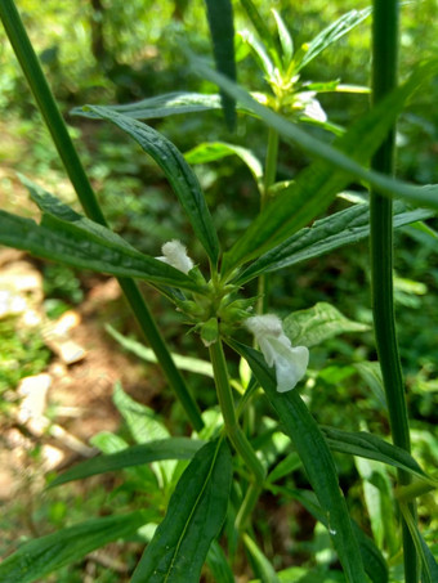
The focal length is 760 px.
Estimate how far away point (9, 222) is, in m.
0.13
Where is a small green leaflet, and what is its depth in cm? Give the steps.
Pixel: (326, 237)
Endpoints: (236, 278), (427, 209)
Apparent span = √((427 − 236)² + (278 − 209)²) = 203 px
Actual span ≈ 4.5 cm
Distance from the camera = focal length × actual span / apparent span = 760 × 4.5 / 203 = 16.8 cm
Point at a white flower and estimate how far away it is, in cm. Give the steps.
Pixel: (278, 350)
Endpoints: (257, 315), (298, 381)
Apparent span = √((298 − 257)² + (381 − 315)²) = 78 px
Actual span ≈ 1.7 cm
Distance from the camera = focal length × actual span / apparent span = 760 × 1.7 / 78 = 16.6 cm
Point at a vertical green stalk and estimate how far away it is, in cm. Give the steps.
Pixel: (263, 201)
Endpoints: (262, 313), (272, 129)
Apparent span = √((272 − 262)² + (313 − 129)²) = 184 px
Actual span ≈ 5.7 cm
Distance from the camera = focal length × actual span / apparent span = 760 × 5.7 / 184 = 23.5 cm
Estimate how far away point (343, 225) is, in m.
0.17
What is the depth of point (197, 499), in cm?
17.7
